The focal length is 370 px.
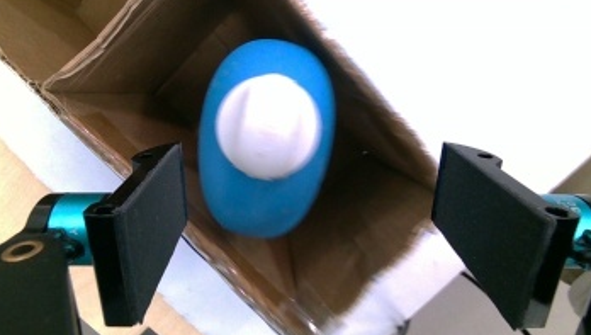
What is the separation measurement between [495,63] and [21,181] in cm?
42.4

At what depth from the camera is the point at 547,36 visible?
1.040 ft

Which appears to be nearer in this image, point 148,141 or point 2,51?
point 2,51

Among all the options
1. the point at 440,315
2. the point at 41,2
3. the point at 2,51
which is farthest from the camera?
the point at 440,315

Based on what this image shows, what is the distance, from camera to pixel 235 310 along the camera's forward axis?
33.5 cm

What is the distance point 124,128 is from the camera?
0.178 metres

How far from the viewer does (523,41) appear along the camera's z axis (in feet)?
1.037

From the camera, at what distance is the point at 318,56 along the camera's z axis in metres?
0.166

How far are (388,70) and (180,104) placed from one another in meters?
0.174

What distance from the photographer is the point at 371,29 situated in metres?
0.305

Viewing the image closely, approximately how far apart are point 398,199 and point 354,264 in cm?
4.4

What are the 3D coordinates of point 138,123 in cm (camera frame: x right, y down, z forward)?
(-8.8, -2.5, 20.1)

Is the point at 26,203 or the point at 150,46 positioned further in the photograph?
the point at 26,203

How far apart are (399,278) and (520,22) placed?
0.795 feet

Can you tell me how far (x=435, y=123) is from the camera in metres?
0.321

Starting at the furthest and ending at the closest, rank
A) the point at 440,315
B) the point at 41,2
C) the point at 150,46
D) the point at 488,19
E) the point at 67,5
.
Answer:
the point at 440,315, the point at 488,19, the point at 67,5, the point at 41,2, the point at 150,46

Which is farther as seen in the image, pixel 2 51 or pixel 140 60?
pixel 140 60

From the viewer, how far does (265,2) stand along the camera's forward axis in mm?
176

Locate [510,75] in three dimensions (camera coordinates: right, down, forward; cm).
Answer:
(18.3, -7.8, 32.0)

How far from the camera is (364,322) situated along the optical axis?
1.138 ft

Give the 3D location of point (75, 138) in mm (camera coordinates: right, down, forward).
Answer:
(-186, -24, 302)

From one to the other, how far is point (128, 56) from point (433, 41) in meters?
0.245

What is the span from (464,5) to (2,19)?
0.319 m
